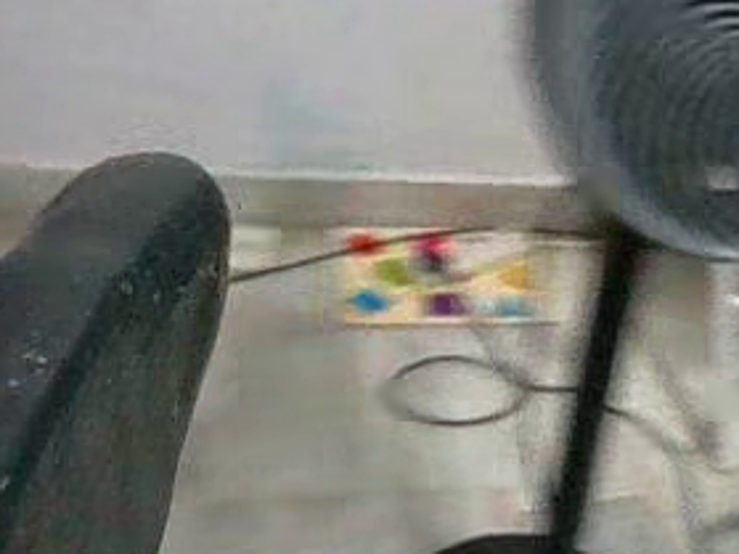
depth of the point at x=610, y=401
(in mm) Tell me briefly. The z-distance from the camera to the point at x=610, y=401 is 777 millimeters.
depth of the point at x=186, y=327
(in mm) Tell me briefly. The z-distance from the camera to the point at x=186, y=327 is 92 millimeters.
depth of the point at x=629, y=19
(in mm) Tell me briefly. The z-distance from the camera to the point at x=629, y=19 is 505 millimeters.
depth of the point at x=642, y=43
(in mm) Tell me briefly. The z-distance from the camera to the point at x=642, y=43 is 512 millimeters.
